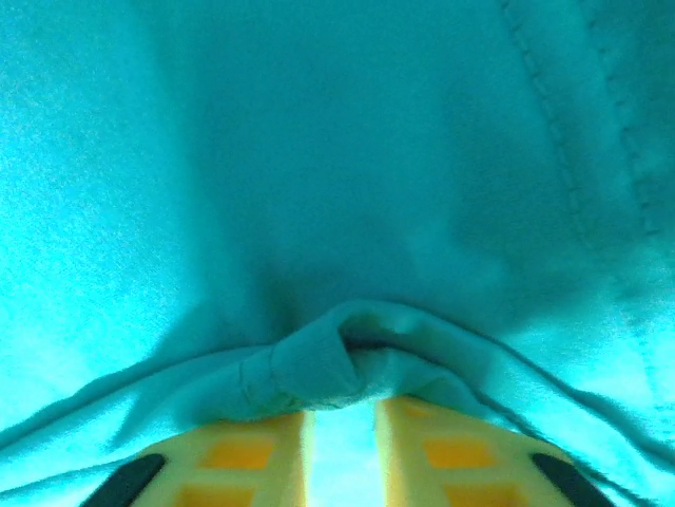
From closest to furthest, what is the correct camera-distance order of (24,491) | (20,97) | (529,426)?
(20,97) < (529,426) < (24,491)

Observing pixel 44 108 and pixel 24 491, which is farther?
pixel 24 491

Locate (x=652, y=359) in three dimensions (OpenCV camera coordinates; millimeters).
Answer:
(59, 19, 77)

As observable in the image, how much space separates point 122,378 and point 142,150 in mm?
50

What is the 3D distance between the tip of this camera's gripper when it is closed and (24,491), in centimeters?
8.5

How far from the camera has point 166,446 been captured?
0.217 ft

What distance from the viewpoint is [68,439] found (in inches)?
3.60

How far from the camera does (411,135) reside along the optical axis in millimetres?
63

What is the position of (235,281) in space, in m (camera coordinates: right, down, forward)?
(-0.019, 0.004, 0.076)

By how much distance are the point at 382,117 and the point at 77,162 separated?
49 millimetres

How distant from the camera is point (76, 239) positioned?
73 millimetres

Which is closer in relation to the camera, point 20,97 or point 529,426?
point 20,97

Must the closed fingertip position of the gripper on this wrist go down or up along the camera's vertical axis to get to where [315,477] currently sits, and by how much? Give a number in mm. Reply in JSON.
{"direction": "down", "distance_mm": 17}

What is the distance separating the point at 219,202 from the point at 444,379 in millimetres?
52

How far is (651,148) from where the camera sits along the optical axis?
0.197 ft

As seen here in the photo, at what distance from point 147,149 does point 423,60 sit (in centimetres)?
4.4

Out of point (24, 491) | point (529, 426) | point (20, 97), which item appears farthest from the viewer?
point (24, 491)

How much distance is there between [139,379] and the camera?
0.282 ft

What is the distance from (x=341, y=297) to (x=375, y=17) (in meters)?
0.045

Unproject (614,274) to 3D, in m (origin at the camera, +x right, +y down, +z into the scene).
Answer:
(0.047, 0.003, 0.070)

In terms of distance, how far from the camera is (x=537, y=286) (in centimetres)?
7.2

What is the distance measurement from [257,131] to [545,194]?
0.153 feet

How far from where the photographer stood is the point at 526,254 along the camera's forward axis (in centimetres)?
7.0

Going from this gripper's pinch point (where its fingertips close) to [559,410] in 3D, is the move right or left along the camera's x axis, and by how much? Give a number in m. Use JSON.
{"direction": "right", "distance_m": 0.042}

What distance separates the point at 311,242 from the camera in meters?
0.071

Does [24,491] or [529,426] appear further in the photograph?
[24,491]

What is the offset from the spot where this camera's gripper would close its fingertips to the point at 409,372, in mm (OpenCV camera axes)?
(12, -13, -17)
